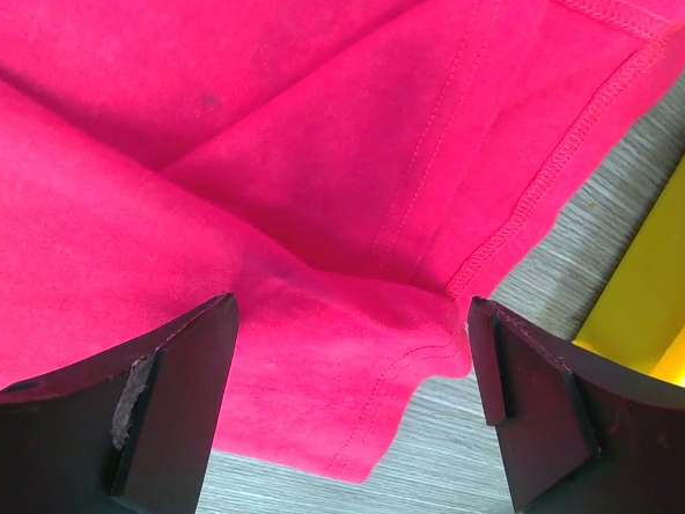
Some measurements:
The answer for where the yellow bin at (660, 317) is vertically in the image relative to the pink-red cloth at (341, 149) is down.
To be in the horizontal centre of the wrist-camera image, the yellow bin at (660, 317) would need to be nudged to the left.
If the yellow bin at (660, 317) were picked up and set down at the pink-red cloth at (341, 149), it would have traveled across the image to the left.
